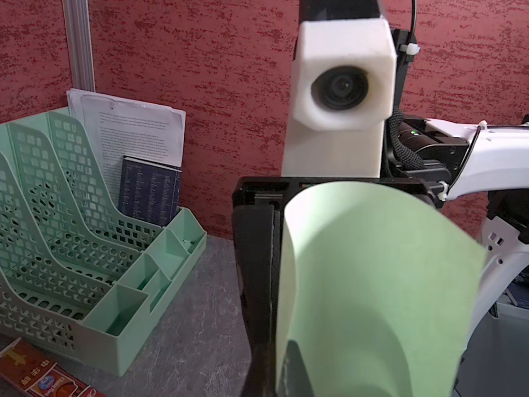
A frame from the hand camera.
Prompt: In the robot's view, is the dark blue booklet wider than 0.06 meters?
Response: yes

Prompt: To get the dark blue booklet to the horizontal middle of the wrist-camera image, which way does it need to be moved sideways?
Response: right

